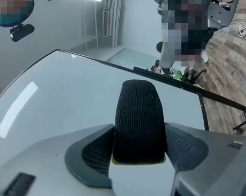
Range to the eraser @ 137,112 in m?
0.098
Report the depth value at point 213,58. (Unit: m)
0.805
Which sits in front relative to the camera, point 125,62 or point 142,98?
point 142,98
